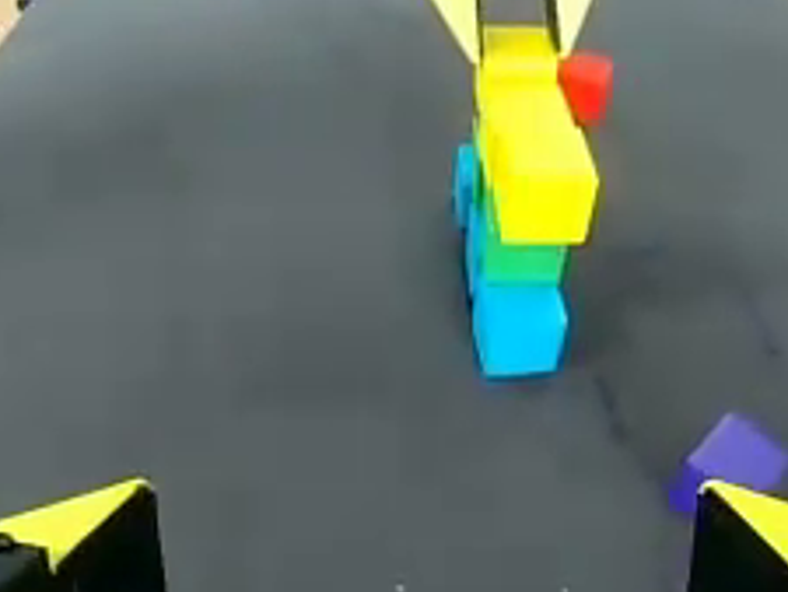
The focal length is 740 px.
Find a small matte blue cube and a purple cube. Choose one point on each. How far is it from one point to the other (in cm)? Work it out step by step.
Small matte blue cube: pixel (520, 320), depth: about 27.6 cm
Purple cube: pixel (737, 453), depth: about 23.2 cm
Difference across the image: about 8.4 cm
Depth difference = 27.6 - 23.2 = 4.4 cm
Total distance = sqrt(difference across the image^2 + depth difference^2) = sqrt(8.4^2 + 4.4^2) = 9.5 cm
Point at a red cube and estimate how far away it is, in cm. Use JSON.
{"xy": [583, 75], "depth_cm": 41.3}
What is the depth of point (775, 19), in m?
0.56
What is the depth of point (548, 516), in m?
0.25
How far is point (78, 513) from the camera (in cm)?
8.5
